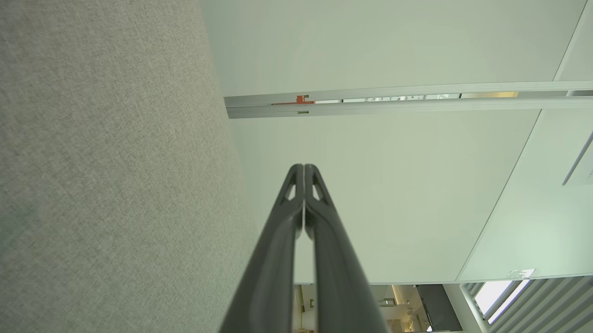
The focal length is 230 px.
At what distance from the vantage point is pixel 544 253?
38.97 inches

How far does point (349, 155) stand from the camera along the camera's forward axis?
2.557 ft

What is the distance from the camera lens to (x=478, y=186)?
32.74 inches

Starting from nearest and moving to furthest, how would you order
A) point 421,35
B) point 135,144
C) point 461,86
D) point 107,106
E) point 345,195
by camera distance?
point 107,106 → point 135,144 → point 421,35 → point 461,86 → point 345,195

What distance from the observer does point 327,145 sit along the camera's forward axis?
2.506 feet

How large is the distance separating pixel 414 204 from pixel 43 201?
0.99 m

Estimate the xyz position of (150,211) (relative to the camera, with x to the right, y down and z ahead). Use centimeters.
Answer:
(-12.7, 4.7, 19.5)

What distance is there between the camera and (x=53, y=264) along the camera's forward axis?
12.1 cm

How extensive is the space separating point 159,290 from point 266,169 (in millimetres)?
626

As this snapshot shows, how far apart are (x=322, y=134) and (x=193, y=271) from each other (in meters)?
0.57

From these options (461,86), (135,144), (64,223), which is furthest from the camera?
(461,86)

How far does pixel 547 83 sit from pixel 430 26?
0.42m

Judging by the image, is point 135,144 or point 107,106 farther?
point 135,144

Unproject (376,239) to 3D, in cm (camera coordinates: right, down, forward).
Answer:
(35.5, 36.2, 98.8)

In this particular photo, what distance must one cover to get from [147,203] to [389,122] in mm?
691

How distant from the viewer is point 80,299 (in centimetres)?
13.5

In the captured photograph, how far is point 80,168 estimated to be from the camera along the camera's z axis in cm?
13.9

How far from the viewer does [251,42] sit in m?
0.62

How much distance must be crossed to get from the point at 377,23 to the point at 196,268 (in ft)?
2.17

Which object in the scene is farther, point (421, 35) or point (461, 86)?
point (461, 86)

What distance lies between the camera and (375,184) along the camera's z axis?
33.01 inches

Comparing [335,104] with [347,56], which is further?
[335,104]

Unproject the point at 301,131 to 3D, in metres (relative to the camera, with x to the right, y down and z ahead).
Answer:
(0.020, -0.087, 0.742)
